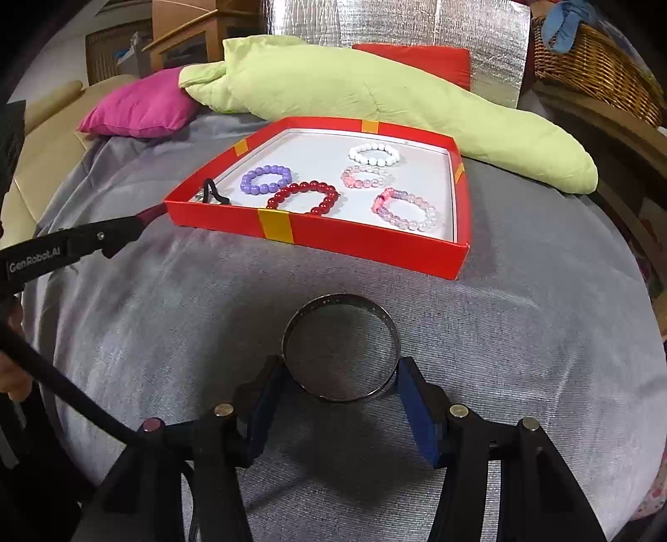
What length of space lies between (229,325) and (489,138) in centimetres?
41.0

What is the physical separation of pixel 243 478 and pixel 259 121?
55.9 cm

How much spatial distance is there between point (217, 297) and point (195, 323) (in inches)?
0.92

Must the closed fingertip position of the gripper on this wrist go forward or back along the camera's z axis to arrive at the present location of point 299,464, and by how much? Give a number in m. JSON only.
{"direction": "back", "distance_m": 0.030}

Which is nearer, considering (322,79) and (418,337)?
(418,337)

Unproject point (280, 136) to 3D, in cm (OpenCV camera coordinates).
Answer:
(-9.1, -24.9, 34.4)

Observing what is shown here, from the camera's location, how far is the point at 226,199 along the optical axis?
0.22 metres

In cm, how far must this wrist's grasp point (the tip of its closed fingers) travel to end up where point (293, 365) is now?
2.4

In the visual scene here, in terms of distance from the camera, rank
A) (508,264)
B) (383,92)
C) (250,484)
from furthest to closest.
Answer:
1. (383,92)
2. (508,264)
3. (250,484)

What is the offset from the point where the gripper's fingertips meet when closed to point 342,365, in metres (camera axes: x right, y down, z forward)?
(0.001, 0.000, 0.000)

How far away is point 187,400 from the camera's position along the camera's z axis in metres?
0.12

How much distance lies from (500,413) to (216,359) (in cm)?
16.0

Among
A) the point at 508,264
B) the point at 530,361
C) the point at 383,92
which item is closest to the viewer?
the point at 530,361

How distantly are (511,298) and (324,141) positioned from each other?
31.3 centimetres

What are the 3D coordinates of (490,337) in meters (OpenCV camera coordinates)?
(0.093, 0.027, 0.135)

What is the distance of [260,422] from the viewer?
74 millimetres

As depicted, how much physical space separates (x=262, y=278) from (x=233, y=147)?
215 millimetres

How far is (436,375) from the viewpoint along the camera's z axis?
0.403 feet

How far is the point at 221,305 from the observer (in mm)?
152

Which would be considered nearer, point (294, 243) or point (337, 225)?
point (337, 225)

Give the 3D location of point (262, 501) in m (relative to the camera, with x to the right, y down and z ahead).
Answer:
(-0.036, 0.099, 0.088)

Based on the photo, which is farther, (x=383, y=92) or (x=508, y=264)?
(x=383, y=92)

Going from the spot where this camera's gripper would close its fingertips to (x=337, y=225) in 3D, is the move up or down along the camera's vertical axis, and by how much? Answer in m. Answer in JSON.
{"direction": "up", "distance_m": 0.079}

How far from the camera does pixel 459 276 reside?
0.17 meters

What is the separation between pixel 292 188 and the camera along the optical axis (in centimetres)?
22.1

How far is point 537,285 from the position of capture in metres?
0.16

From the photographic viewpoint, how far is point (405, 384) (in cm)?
10.5
